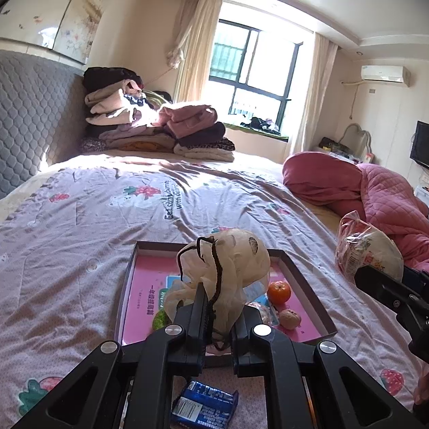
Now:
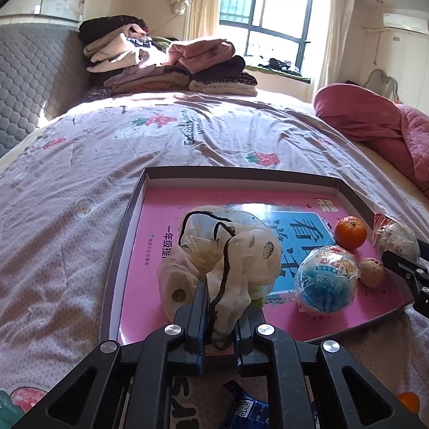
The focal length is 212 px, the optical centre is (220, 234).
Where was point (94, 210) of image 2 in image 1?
[100, 267]
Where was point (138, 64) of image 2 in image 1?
[131, 123]
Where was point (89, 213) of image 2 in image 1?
[96, 269]
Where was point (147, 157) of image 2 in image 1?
[137, 229]
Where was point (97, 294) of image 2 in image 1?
[106, 324]
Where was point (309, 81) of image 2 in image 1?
[287, 140]
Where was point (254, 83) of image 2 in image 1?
[232, 148]
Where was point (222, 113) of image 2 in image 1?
[198, 185]
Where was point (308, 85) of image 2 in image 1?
[285, 144]
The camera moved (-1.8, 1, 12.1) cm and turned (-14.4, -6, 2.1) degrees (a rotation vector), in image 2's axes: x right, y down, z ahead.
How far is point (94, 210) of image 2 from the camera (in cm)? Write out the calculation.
In image 1: (100, 267)
Lens distortion: too large to triangulate
Estimated depth ≈ 21.9 cm
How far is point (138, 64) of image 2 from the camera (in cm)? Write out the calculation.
In image 1: (131, 123)
Lens distortion: too large to triangulate
Estimated depth ≈ 78.0 cm
